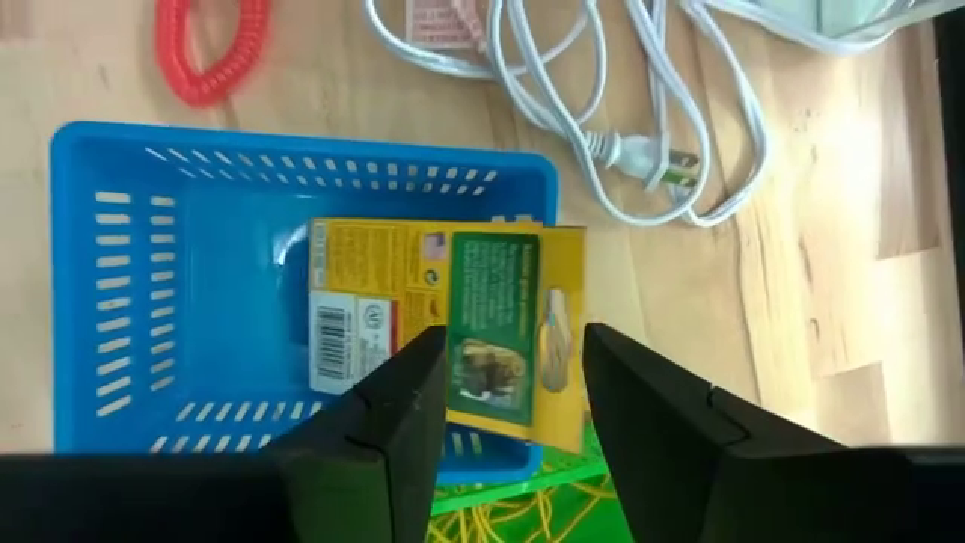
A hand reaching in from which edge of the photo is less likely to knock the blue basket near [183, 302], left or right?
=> right
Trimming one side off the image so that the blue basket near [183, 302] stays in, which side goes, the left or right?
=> right
